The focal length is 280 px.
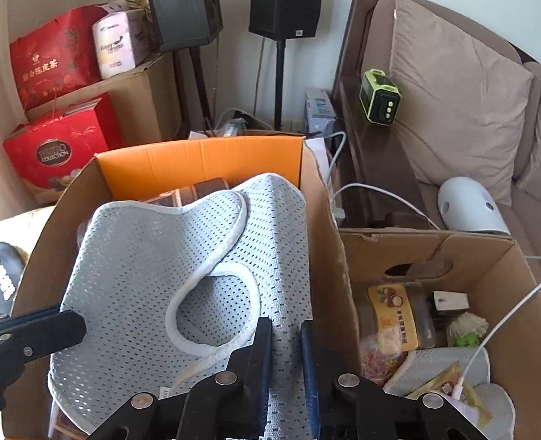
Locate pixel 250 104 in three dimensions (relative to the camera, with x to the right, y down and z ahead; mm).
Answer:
(-75, -414, 923)

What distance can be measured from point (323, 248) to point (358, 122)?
0.426m

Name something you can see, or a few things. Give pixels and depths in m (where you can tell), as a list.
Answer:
- white mesh cloth (185,270)
- brown sofa (471,103): 0.562 m
- orange-lined cardboard box (202,163): 0.279 m

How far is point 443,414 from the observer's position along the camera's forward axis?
1.94 inches

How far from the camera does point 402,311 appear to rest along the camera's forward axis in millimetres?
257

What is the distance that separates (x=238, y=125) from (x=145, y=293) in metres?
0.559

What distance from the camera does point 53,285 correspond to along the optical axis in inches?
7.56

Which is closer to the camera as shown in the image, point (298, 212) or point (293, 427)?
point (293, 427)

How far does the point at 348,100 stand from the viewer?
2.069ft

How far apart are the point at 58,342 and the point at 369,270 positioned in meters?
0.275

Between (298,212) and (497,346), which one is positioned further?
(497,346)

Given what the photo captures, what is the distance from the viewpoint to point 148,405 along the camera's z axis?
0.059 metres

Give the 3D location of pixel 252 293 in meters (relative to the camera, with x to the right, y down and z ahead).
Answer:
(-0.010, 0.037, 0.138)

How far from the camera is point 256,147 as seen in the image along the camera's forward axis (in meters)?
0.270

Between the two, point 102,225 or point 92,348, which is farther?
point 102,225

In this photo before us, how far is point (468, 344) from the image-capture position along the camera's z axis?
0.787 feet

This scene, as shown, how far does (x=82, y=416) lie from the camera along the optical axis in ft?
0.294

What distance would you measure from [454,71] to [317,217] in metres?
0.678
